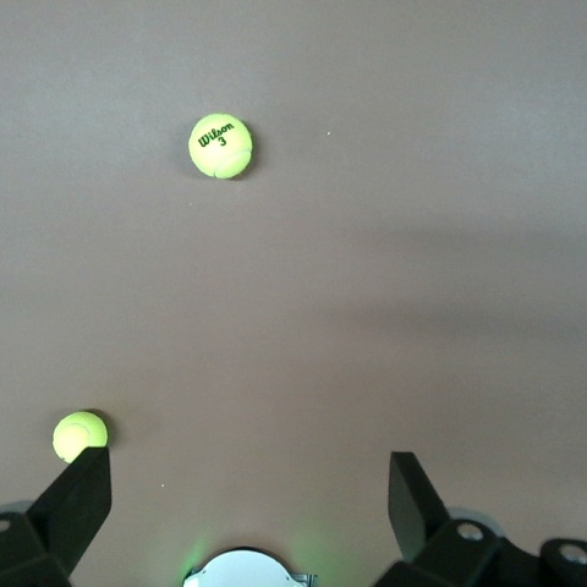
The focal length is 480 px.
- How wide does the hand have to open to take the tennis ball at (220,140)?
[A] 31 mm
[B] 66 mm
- B
